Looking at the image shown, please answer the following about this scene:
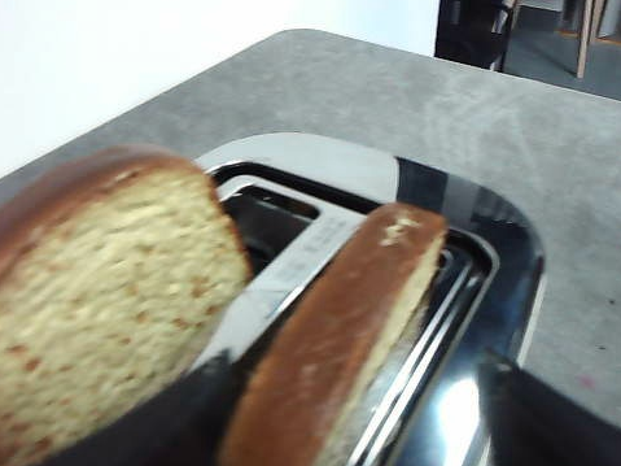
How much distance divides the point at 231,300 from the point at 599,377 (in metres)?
0.296

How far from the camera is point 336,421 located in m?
0.108

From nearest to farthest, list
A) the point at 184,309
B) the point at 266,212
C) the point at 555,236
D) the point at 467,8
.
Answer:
the point at 184,309 < the point at 266,212 < the point at 555,236 < the point at 467,8

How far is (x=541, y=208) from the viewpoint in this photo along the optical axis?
1.760ft

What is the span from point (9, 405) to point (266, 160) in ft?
0.461

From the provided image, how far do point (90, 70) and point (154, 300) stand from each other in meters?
0.524

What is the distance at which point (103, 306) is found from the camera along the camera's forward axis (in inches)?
6.68

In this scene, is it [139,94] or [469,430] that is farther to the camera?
[139,94]

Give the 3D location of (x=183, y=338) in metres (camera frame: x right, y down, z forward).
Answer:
(-0.040, 0.033, 0.190)

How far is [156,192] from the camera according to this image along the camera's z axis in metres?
0.177

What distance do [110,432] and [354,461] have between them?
0.078 metres

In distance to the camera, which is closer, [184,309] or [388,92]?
[184,309]

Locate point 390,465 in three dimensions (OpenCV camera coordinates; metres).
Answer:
(0.020, 0.058, 0.144)

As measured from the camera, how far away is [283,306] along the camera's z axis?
0.192m

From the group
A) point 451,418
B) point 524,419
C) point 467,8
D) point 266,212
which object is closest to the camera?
point 524,419

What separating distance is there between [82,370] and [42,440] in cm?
2.0

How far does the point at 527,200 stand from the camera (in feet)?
1.792

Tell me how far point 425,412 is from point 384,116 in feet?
1.837

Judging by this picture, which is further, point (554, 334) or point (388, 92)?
point (388, 92)

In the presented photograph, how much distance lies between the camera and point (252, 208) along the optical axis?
241 millimetres

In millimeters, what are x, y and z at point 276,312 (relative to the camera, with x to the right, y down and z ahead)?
(-11, 25, 190)

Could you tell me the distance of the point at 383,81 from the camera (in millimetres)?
755

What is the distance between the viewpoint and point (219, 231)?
0.203 meters
